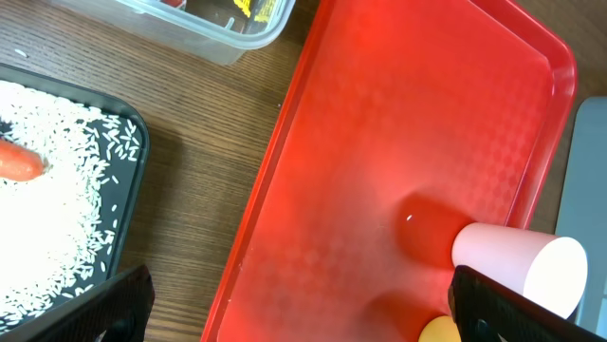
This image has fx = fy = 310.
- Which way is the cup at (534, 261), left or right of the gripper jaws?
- The cup at (534, 261)? right.
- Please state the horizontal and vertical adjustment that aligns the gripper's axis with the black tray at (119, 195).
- Go 126 mm left and 35 mm down.
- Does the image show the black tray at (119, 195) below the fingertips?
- No.
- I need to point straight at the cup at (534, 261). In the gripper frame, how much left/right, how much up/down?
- You'd move 178 mm right and 93 mm down.
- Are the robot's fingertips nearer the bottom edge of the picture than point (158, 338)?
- No.
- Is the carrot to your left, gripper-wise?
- yes
